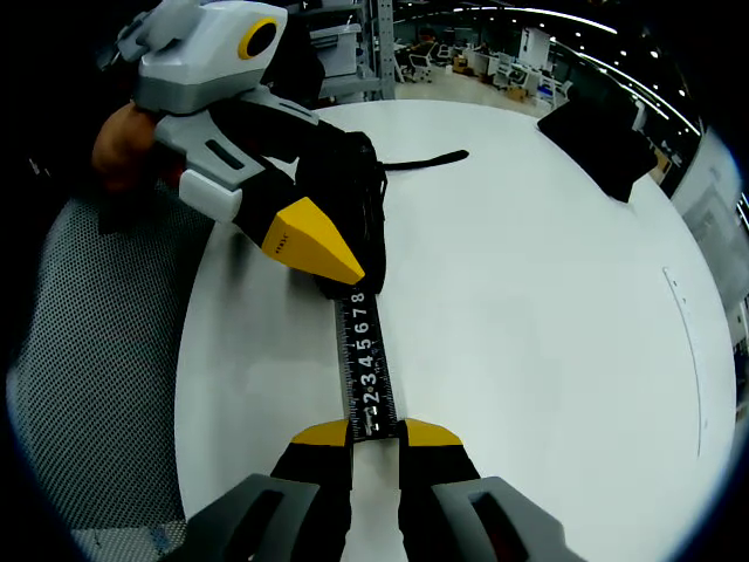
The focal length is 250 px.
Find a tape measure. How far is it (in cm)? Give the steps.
Position in the image: (363, 360)
Endpoints: (341, 369), (385, 361)
Span in pixels = sqrt((385 - 341)**2 + (369 - 361)**2) = 45 px
Physical span ~ 2.3 cm
Distance = focal length * physical span / span in pixels = 250 * 2.3 / 45 = 12.8 cm
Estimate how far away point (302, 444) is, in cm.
7.7
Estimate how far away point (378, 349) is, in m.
0.130
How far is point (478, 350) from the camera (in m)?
0.141
